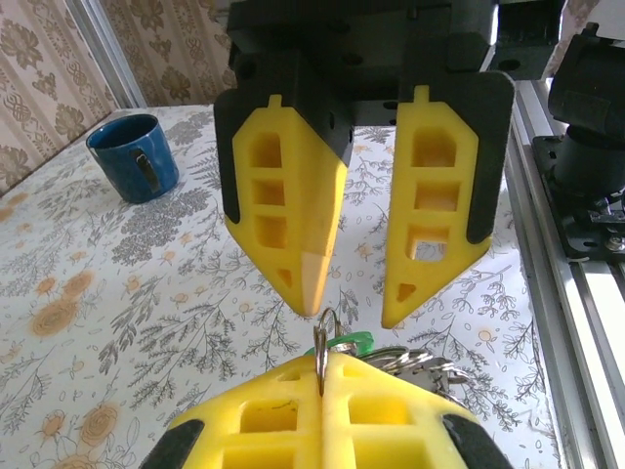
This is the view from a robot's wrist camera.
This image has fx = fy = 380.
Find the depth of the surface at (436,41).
around 0.089 m
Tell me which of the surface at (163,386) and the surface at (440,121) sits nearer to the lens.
the surface at (440,121)
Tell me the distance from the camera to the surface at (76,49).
around 0.698 m
